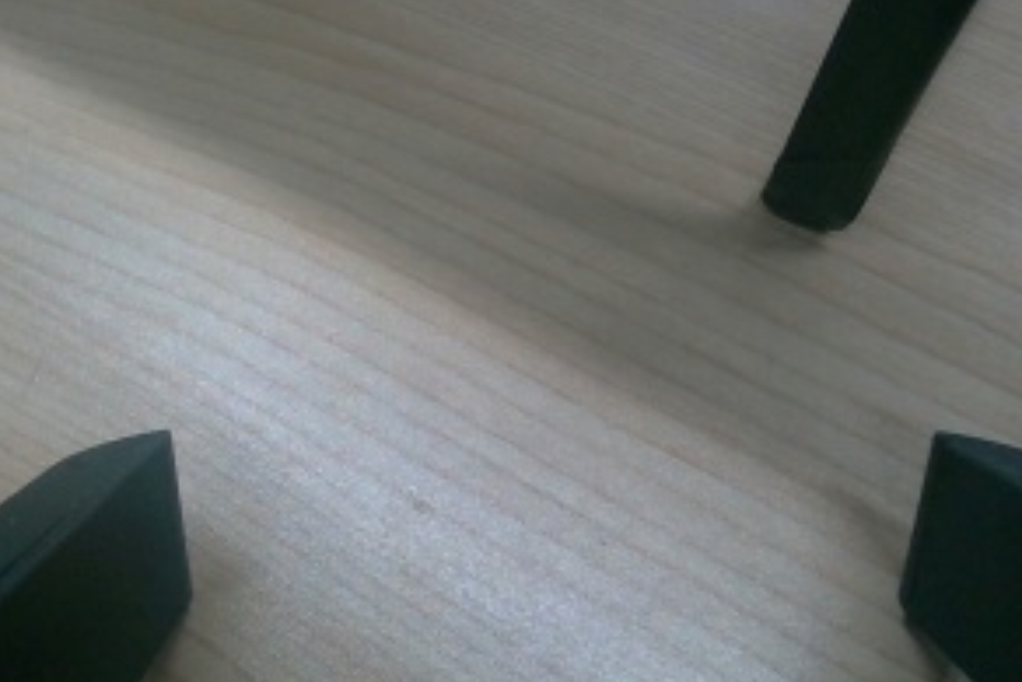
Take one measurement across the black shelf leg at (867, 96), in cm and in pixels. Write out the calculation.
Real size ≈ 1.4 cm
Opposite edges: (819, 70), (908, 119)
Apparent size = √((908 − 819)² + (119 − 70)²) = 102 px
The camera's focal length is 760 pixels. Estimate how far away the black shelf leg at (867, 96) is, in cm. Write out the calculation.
Depth = focal length × real size / apparent size = 760 × 1.4 / 102 = 10.4 cm
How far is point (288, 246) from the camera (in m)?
0.119
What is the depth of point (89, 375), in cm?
10.8
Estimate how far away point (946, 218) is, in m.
0.125
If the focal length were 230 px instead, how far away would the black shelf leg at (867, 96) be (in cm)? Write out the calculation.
Depth = focal length × real size / apparent size = 230 × 1.4 / 102 = 3.2 cm
